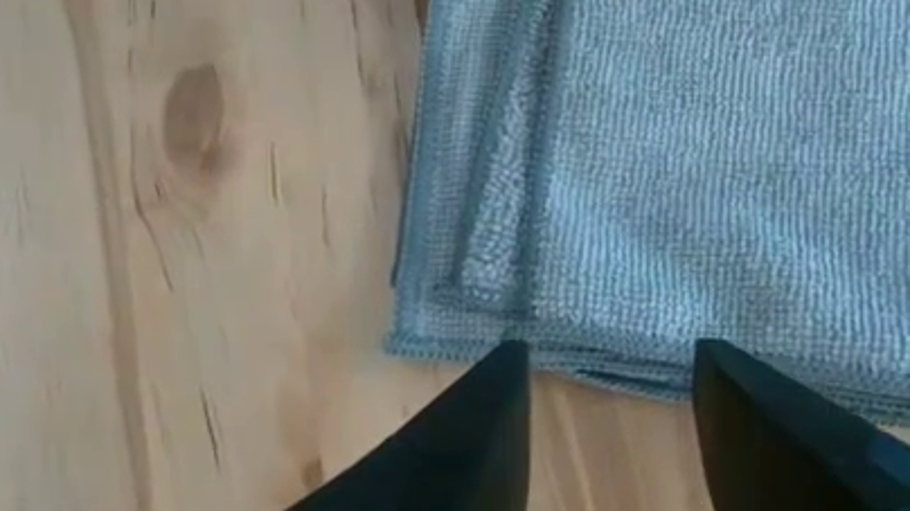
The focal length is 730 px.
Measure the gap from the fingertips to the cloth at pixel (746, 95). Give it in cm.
9.7
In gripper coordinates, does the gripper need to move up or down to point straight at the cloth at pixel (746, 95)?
up
